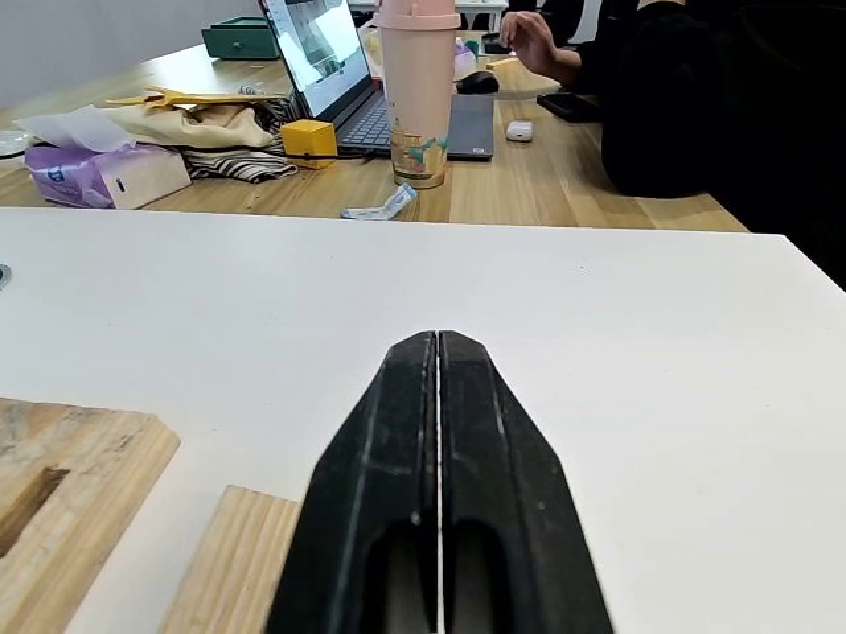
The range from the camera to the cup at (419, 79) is 413 millimeters.
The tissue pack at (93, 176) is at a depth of 402 millimeters.
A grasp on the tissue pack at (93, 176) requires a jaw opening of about 56 millimeters.
